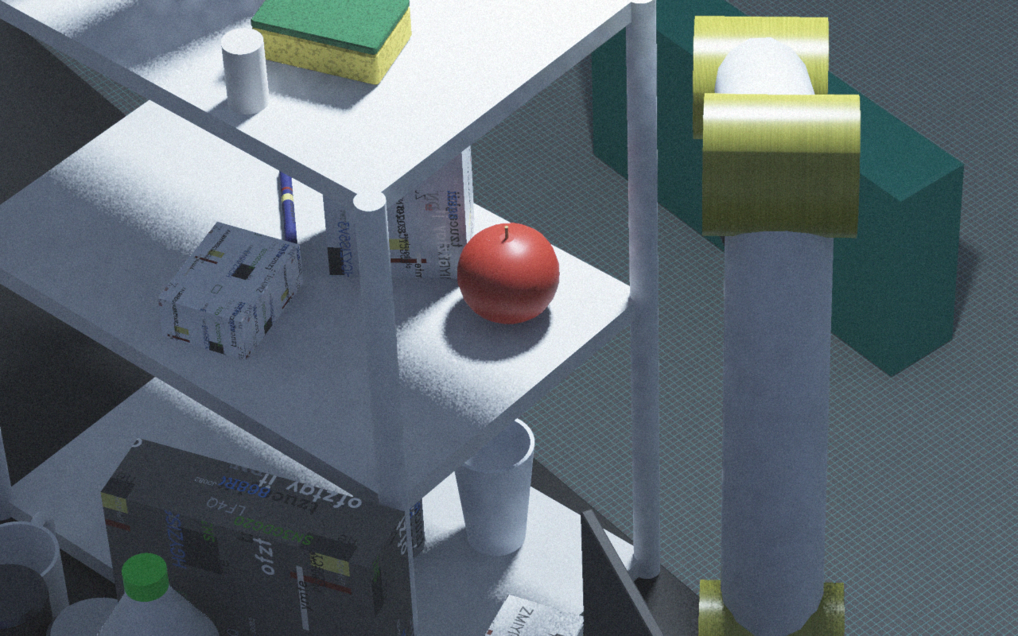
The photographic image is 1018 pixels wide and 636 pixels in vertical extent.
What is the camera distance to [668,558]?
3.992 meters

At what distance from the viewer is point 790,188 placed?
225.7cm

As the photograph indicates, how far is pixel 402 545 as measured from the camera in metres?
2.421

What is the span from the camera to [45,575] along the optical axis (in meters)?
2.680

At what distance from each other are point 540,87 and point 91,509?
66.6cm

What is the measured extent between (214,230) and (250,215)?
0.246ft

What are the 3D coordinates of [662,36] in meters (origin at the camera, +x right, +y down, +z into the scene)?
(0.185, -0.339, 4.255)

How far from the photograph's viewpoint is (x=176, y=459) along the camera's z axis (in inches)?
96.56

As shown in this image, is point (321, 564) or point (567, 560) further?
point (567, 560)

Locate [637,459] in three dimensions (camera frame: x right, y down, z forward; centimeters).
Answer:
(9.8, 10.7, 268.1)

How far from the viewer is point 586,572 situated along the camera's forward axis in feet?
7.471

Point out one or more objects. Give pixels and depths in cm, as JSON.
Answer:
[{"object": "cylinder", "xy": [245, 71], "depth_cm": 228.8}, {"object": "sponge", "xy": [336, 35], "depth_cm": 232.0}]

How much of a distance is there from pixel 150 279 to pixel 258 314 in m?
0.114

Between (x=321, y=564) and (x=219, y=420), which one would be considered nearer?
(x=321, y=564)

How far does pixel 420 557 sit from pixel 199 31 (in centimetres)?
56.2

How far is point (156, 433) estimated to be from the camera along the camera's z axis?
9.455 ft

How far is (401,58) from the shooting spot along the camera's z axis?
2.351 meters

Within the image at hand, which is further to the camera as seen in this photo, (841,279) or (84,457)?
(841,279)
